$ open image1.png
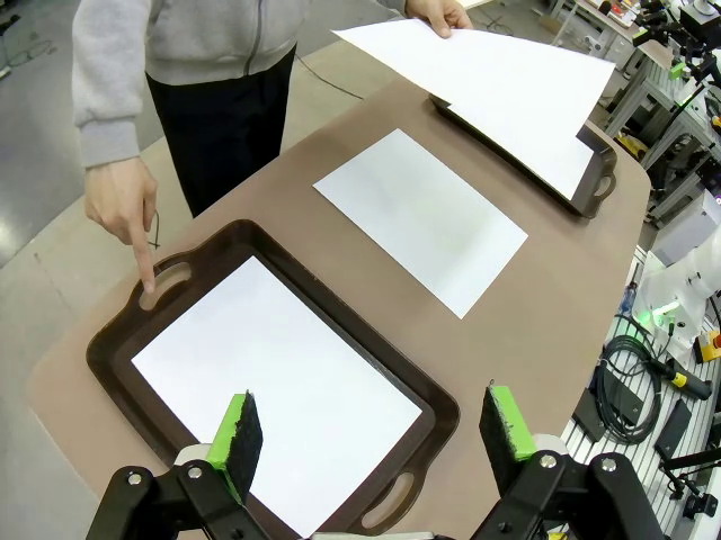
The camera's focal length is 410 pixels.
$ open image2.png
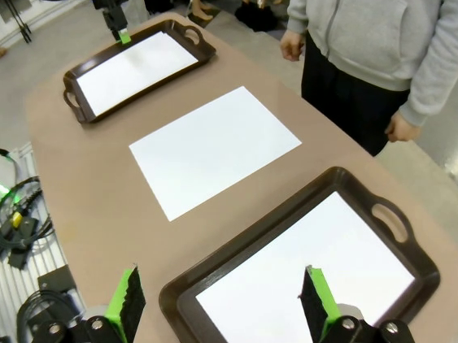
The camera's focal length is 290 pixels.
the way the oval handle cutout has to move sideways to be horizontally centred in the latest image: left.
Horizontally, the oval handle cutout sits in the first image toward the left.
